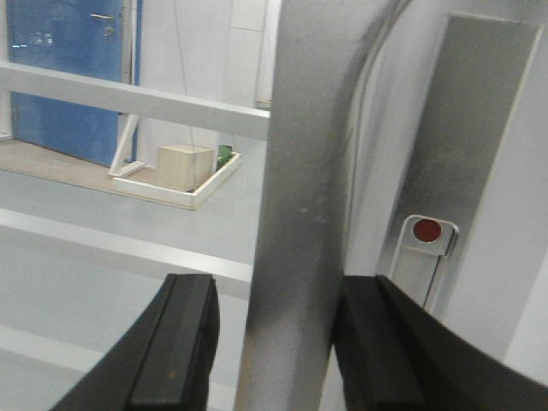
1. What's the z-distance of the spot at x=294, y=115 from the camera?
Approximately 9 cm.
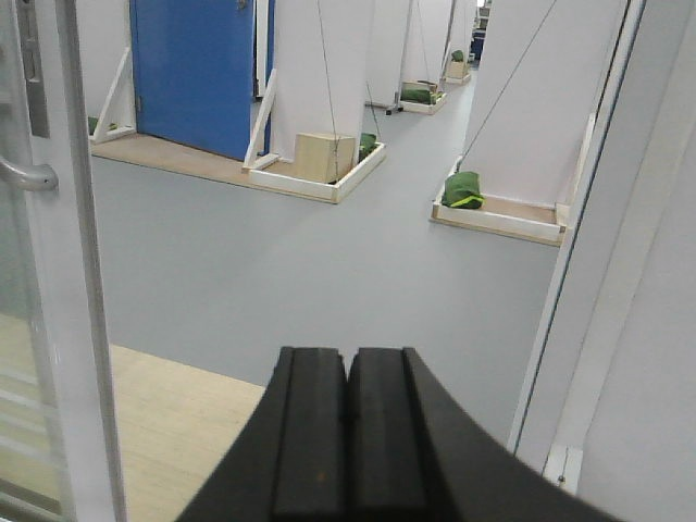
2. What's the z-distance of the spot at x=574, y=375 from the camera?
Approximately 55 cm.
